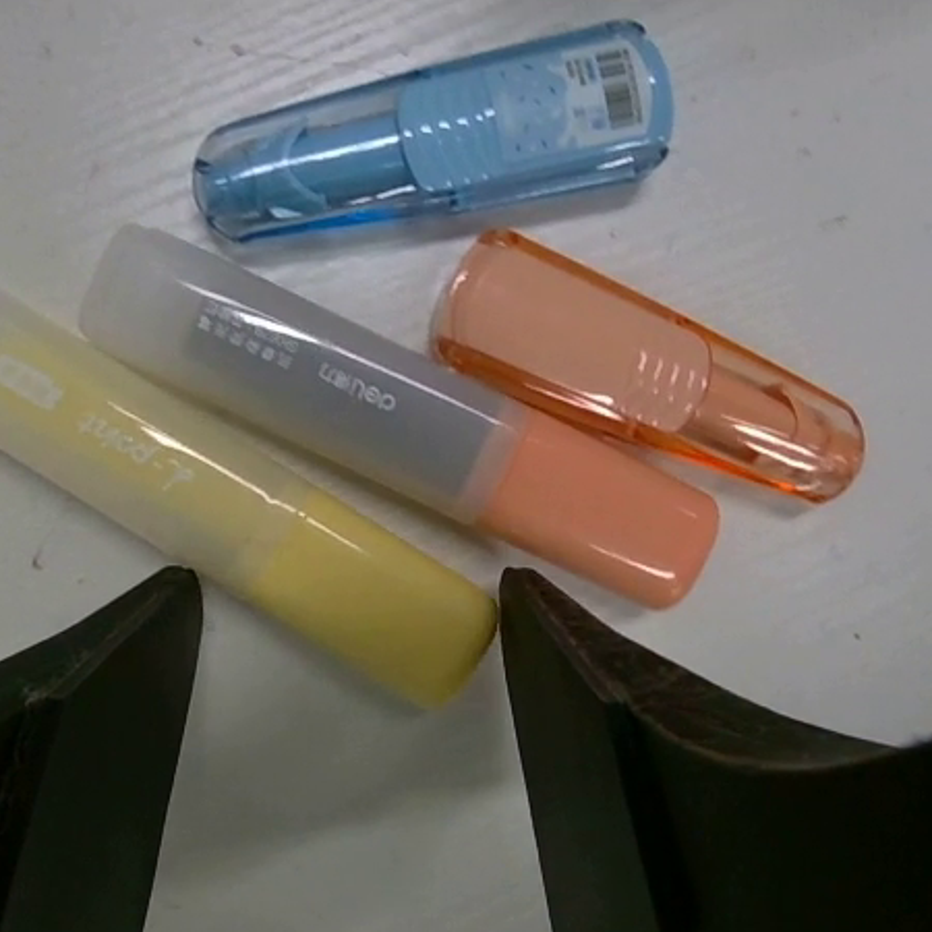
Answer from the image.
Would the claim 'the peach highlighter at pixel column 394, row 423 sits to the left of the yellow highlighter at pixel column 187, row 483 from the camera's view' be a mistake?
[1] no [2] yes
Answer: [2]
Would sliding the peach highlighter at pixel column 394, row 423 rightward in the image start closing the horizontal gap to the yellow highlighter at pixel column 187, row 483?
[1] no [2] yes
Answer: [1]
